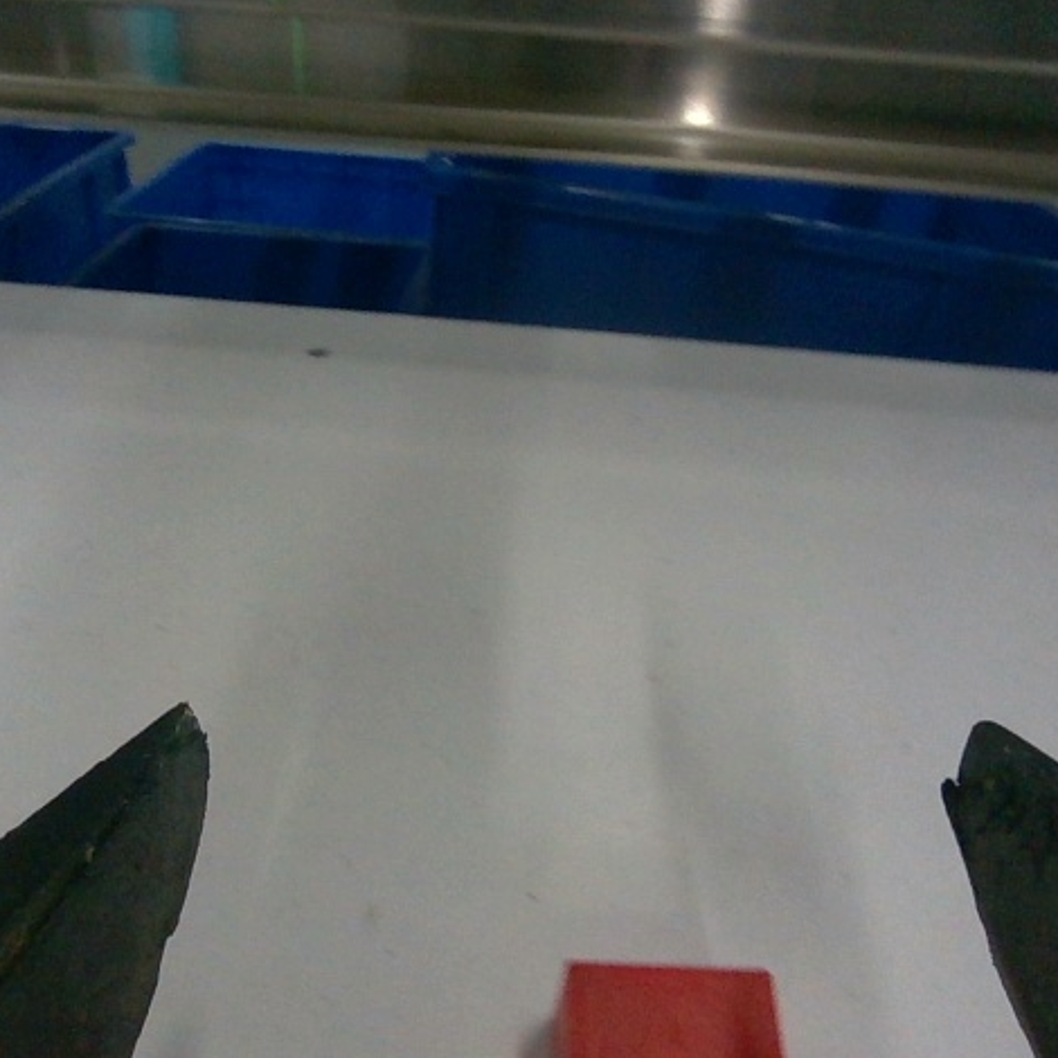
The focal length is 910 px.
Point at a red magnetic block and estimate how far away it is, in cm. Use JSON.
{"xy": [667, 1009], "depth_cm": 13.8}
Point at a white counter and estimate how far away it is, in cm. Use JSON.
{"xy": [482, 561], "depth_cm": 26.3}
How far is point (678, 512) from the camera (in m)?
0.283
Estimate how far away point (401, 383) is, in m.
0.320
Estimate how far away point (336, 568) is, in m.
0.259
